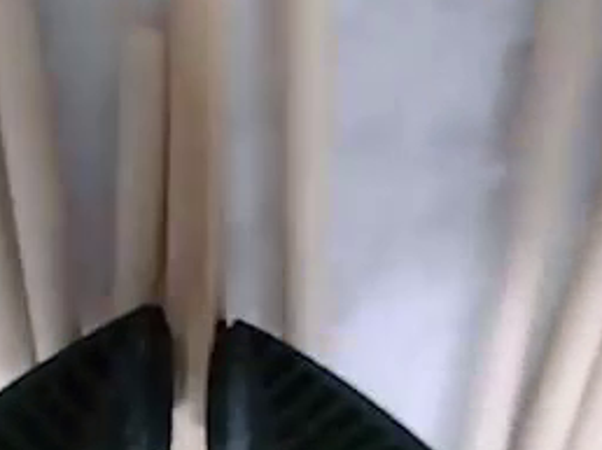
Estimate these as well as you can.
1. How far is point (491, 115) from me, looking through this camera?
13.6 centimeters
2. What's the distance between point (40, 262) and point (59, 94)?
2.2 centimeters
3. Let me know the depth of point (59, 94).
12.6 centimeters
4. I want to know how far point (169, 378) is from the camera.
13.4 centimeters
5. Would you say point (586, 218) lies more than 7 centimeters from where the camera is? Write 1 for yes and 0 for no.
1
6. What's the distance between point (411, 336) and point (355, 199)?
2.3 centimeters
